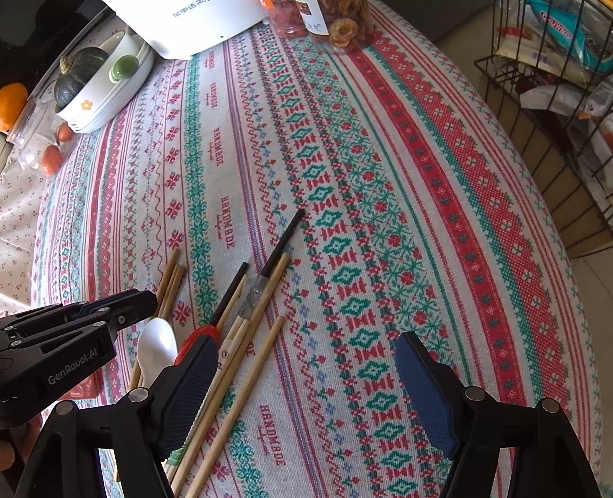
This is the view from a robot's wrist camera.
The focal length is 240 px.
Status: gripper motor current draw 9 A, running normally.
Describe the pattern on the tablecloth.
Red, green and purple stripes with geometric and floral motifs

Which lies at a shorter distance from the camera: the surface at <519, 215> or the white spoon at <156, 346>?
The nearer one is the surface at <519, 215>.

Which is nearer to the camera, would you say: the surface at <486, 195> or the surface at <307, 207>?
Should be the surface at <486, 195>.

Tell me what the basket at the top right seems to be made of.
Dark metal wire

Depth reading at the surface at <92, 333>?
Approximately 9.8 cm.

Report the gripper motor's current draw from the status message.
The gripper motor is drawing 9 A.

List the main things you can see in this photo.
Patterned tablecloth, chopsticks, spoons, bowls, jar, wire basket, gripper

